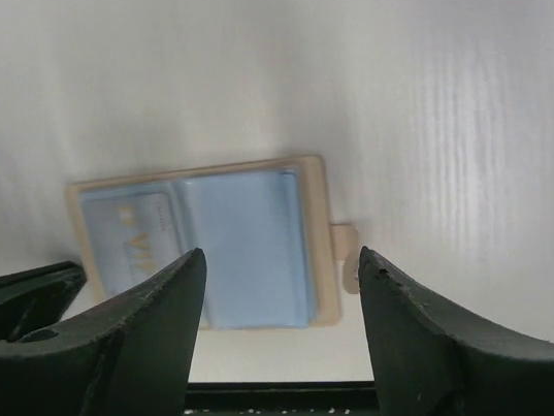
the spot at (285, 412) depth (from camera) (metres): 0.270
the spot at (159, 241) / the spot at (63, 185) distance (metres): 0.071
distance from camera to the spot at (289, 304) (metres): 0.249
the spot at (159, 241) depth (metres): 0.255
the spot at (235, 279) depth (metres): 0.252
closer: the spot at (317, 145) or the spot at (63, 185): spot at (317, 145)
the spot at (329, 306) distance to camera (metres): 0.244
